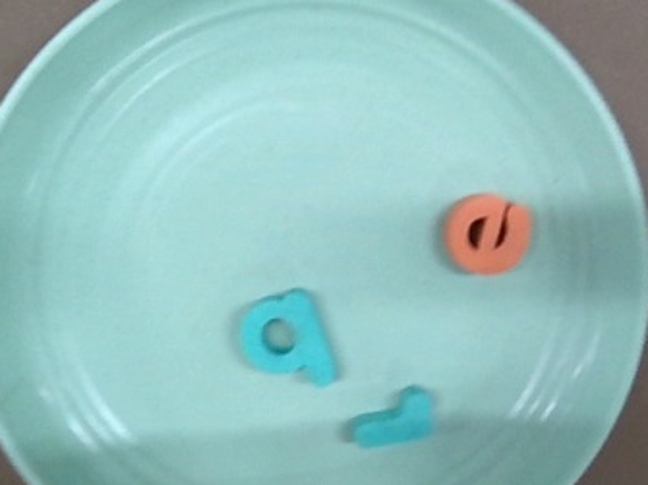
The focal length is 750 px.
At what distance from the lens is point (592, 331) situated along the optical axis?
22.7 centimetres

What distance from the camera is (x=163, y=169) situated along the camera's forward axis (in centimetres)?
22.9

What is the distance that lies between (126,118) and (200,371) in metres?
0.080

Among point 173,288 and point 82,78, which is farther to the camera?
point 173,288

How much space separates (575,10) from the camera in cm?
22.9

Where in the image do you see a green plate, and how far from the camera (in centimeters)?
(120, 155), 22.6 centimeters

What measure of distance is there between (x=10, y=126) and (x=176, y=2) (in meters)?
0.055

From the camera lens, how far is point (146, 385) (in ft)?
0.785

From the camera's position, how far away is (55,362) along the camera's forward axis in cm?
23.1

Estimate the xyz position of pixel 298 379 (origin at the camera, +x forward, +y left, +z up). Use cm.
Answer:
(24.2, 0.8, -4.4)

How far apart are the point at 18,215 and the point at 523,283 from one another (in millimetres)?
152

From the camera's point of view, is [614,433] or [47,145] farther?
[614,433]

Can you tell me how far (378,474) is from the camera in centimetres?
24.6

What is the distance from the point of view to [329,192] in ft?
0.762

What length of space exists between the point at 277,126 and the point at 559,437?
0.432 ft

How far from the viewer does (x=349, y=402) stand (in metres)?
0.243

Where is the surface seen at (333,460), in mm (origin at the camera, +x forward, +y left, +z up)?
(246, -3, -73)
